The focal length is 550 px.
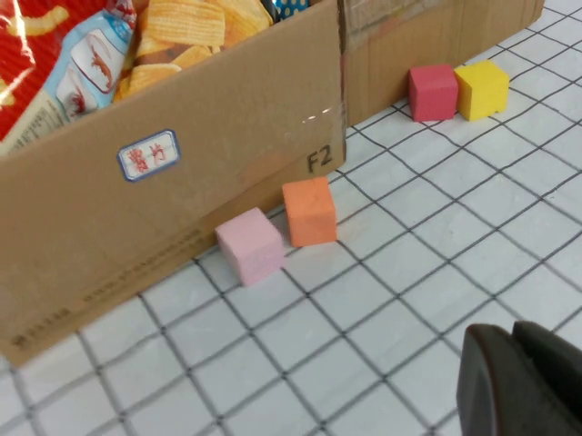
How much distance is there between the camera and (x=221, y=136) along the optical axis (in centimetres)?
36.6

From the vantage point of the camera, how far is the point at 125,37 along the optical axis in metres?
0.376

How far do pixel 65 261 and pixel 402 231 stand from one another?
24.0cm

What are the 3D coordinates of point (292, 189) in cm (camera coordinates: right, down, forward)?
(0.4, -2.7, 41.4)

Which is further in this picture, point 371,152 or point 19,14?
point 371,152

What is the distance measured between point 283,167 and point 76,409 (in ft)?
0.724

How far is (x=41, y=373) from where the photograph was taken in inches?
14.72

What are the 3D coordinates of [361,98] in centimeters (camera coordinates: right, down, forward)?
(6.7, -11.4, 49.4)

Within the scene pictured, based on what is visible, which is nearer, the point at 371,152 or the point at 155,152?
the point at 155,152

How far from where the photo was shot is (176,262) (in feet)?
1.359

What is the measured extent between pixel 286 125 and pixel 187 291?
142mm

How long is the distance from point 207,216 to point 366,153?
16.2cm

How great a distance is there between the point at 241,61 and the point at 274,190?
11.8 cm

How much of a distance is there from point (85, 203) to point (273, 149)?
0.462 ft

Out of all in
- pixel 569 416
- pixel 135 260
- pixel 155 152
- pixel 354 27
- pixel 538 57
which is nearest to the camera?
pixel 569 416

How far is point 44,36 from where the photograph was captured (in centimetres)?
35.3

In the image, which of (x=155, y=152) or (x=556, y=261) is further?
(x=556, y=261)

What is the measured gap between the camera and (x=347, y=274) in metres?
0.400

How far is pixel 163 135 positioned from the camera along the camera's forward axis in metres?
0.337

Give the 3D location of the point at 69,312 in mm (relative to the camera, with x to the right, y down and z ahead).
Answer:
(-147, 59, 374)

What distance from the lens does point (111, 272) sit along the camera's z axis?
37.6 cm

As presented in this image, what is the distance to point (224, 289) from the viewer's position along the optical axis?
40.4 cm

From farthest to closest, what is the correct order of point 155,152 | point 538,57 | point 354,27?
point 538,57, point 354,27, point 155,152
